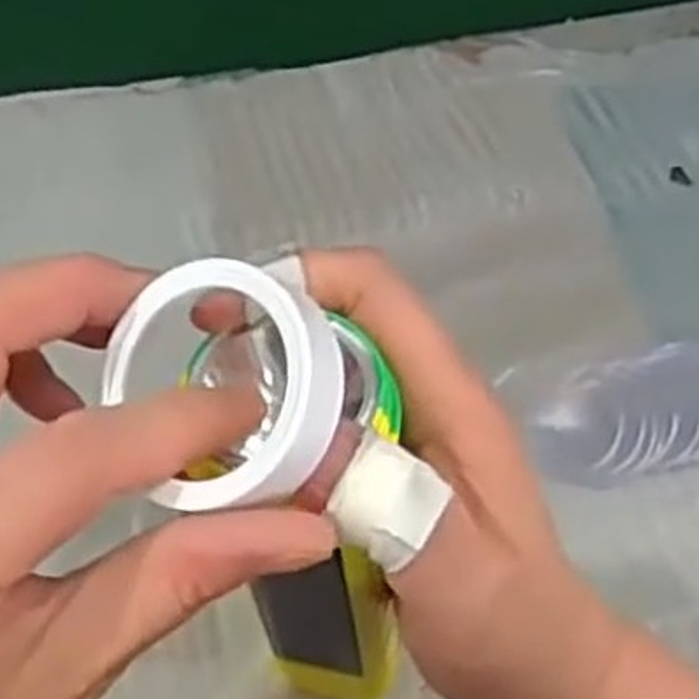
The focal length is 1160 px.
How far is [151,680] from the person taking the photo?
0.39m

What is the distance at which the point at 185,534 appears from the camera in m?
0.24

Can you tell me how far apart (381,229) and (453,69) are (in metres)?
0.09

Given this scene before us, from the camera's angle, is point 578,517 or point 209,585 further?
point 578,517

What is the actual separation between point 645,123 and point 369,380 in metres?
0.30

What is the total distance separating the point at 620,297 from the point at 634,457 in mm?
68

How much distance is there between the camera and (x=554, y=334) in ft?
1.50

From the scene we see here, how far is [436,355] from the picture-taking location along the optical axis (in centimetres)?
28.5

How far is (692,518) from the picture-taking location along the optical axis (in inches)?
17.04

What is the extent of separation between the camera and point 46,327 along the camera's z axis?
0.24 m

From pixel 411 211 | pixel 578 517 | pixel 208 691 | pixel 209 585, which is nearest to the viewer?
pixel 209 585

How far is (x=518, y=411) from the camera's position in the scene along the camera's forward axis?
1.457ft

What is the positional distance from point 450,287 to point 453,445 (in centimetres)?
19.0

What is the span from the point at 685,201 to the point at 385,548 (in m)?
0.31

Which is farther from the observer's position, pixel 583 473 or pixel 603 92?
pixel 603 92

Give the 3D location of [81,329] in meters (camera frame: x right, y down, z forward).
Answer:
(-0.059, -0.004, 0.254)

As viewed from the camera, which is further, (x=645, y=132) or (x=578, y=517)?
(x=645, y=132)

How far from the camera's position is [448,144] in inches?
19.49

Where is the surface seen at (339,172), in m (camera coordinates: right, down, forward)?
(-0.004, -0.074, 0.483)

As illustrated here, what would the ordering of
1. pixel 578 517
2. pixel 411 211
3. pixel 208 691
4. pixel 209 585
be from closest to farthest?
pixel 209 585
pixel 208 691
pixel 578 517
pixel 411 211

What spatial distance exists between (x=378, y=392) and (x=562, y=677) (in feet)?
0.28

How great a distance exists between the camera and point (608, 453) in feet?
1.43

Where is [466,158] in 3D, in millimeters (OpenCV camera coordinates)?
(50, -81, 492)
